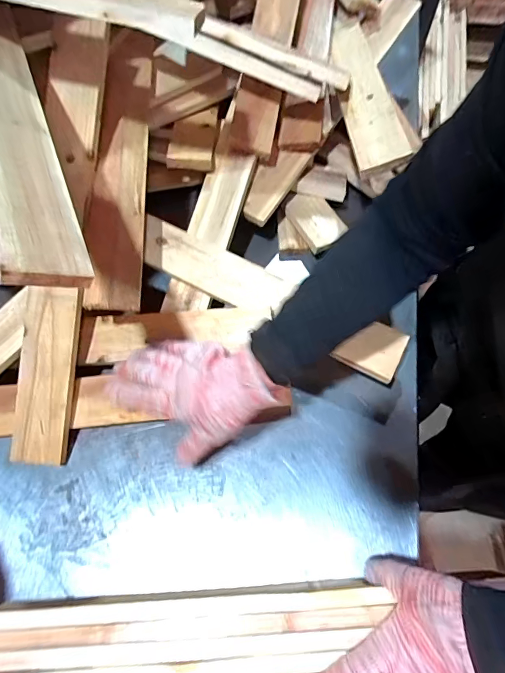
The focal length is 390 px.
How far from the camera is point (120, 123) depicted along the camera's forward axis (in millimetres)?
504

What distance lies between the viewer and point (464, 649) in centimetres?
27.8

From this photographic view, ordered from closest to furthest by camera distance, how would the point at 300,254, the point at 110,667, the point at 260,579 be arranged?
the point at 110,667 < the point at 260,579 < the point at 300,254

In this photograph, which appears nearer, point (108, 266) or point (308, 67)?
point (108, 266)

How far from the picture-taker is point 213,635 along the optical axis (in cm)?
32.8

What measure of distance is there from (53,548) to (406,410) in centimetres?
42.5

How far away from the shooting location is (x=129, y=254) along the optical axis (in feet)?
1.469

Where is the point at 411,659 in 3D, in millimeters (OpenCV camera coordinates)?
(121, 248, 291)

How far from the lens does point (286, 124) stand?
571 millimetres

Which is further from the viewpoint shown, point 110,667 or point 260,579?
point 260,579

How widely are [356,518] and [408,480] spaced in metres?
0.073

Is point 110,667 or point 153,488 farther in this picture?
point 153,488

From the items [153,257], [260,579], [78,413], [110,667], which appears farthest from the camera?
[153,257]

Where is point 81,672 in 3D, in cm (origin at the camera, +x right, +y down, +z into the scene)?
(-14.4, 28.3, 31.7)

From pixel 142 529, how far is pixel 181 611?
11.0 cm

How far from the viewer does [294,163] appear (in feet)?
1.895

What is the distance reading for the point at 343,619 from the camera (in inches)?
12.96

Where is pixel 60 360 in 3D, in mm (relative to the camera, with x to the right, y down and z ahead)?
(-218, 28, 443)

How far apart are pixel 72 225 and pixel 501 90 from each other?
0.949ft

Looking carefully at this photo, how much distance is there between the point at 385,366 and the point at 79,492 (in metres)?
0.380

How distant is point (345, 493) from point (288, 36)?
63.3cm

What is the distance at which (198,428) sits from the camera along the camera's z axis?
0.384 m

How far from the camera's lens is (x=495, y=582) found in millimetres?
336
